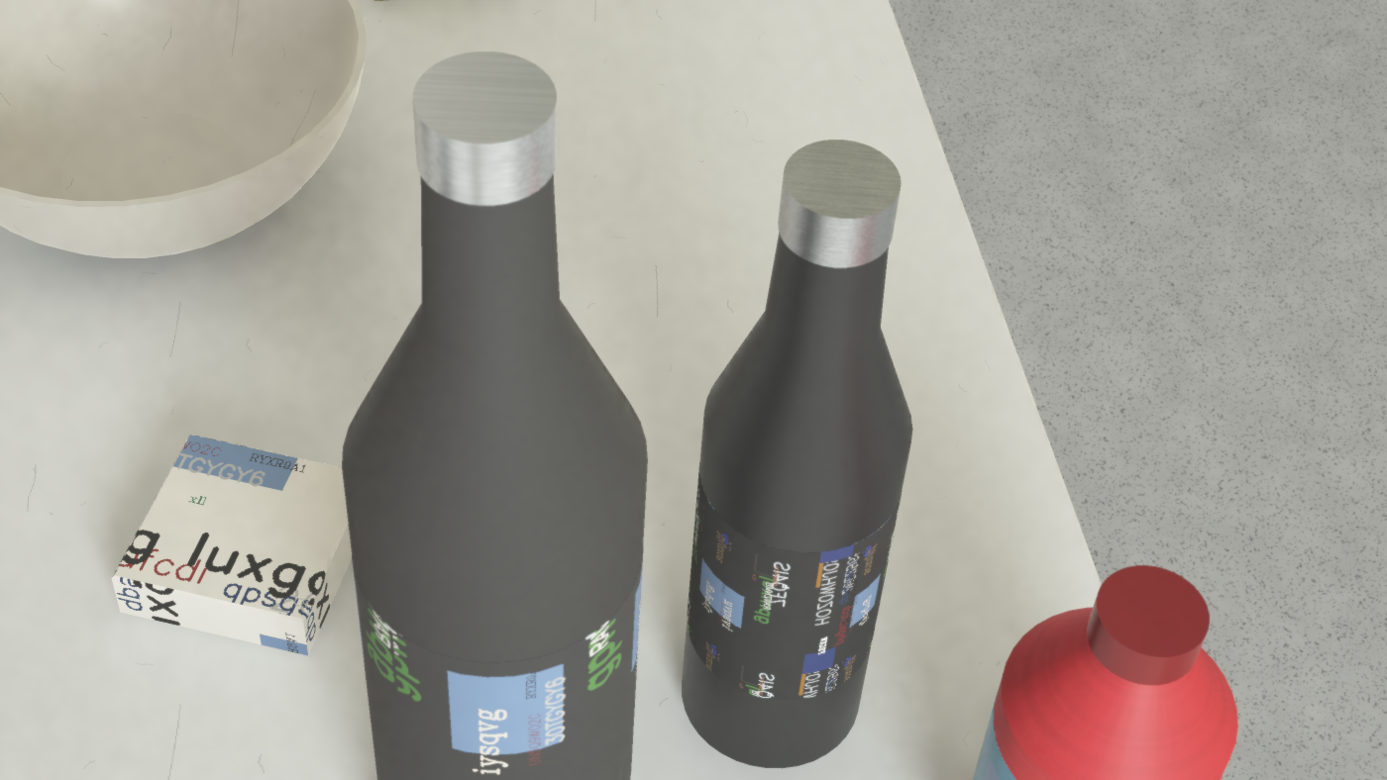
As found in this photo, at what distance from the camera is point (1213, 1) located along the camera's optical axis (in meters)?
2.524

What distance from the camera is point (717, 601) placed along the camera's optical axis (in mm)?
627

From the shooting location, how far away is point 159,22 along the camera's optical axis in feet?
2.881

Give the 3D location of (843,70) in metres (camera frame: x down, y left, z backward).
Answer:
(-0.141, -0.066, -0.921)

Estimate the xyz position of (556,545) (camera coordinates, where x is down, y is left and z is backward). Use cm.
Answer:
(3.7, 3.3, -49.4)

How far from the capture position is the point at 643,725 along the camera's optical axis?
686mm

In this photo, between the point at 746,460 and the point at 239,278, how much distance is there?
12.32 inches

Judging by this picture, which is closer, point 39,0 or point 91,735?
point 91,735

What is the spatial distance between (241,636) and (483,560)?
0.235 metres

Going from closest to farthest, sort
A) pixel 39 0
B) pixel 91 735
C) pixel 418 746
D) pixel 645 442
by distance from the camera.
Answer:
1. pixel 645 442
2. pixel 418 746
3. pixel 91 735
4. pixel 39 0

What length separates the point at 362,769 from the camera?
0.669 m

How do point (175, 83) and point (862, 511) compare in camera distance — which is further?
point (175, 83)

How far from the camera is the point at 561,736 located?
0.553 metres

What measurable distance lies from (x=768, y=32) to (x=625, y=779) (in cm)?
43.0

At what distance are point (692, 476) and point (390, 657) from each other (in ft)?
0.784

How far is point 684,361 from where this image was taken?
2.616ft

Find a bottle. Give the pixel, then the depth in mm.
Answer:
[1115, 691], 554 mm

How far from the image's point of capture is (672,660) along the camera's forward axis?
704 mm
